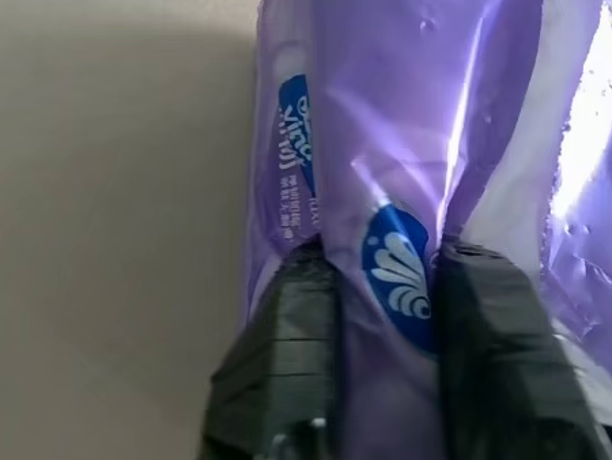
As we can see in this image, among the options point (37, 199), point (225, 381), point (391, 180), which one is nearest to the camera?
point (225, 381)

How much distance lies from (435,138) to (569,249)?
1.40 inches

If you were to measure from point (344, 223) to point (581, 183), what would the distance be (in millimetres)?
53

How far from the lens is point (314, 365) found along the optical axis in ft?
0.205

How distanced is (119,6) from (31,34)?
2.5 centimetres

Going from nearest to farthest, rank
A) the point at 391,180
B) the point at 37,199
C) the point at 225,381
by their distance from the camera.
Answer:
the point at 225,381 < the point at 391,180 < the point at 37,199

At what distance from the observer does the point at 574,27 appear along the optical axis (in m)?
0.109

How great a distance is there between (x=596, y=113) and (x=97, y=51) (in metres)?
0.122

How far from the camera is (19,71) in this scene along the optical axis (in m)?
0.133

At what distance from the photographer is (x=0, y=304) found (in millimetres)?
115

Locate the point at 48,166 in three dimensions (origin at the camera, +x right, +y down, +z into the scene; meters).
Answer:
(-0.061, -0.015, 0.129)

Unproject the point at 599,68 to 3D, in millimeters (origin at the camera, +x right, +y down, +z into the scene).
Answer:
(62, -34, 110)

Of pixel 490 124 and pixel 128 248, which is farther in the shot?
pixel 128 248

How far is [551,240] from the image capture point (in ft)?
0.321

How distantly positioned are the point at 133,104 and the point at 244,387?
100mm

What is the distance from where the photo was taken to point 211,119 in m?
0.146

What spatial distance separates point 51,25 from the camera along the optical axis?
139mm

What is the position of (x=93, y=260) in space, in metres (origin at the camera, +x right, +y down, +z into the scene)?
(-0.048, 0.007, 0.123)

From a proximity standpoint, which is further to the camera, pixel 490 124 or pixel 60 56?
pixel 60 56

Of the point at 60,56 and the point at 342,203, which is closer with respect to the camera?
the point at 342,203

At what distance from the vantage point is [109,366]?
0.378ft

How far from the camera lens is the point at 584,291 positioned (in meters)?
0.099

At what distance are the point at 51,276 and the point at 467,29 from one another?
0.101 meters
